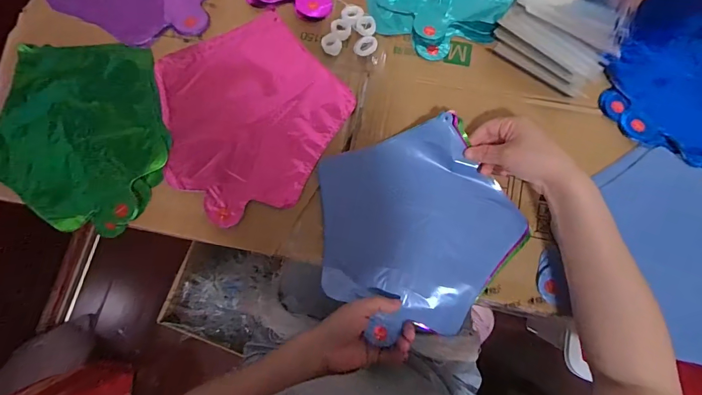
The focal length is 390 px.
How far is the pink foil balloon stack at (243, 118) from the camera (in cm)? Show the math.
Endpoints: (160, 57), (298, 200)
Actual span ≈ 24.5 cm
Span in the image = √((298 − 160)² + (200 − 57)²) = 199 px
Depth = focal length × actual span ÷ span in the image = 390 × 24.5 ÷ 199 = 48.0 cm
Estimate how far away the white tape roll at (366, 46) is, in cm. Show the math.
Endpoints: (353, 47), (377, 47)
Actual span ≈ 3.0 cm
Span in the image = 377 − 353 = 24 px
Depth = focal length × actual span ÷ span in the image = 390 × 3.0 ÷ 24 = 48.8 cm
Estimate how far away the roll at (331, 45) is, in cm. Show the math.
Endpoints: (332, 32), (332, 56)
Actual span ≈ 3.0 cm
Span in the image = 56 − 32 = 24 px
Depth = focal length × actual span ÷ span in the image = 390 × 3.0 ÷ 24 = 48.8 cm
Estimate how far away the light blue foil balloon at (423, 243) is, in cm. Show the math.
Endpoints: (444, 111), (444, 335)
Actual span ≈ 25.5 cm
Span in the image = 335 − 111 = 224 px
Depth = focal length × actual span ÷ span in the image = 390 × 25.5 ÷ 224 = 44.4 cm
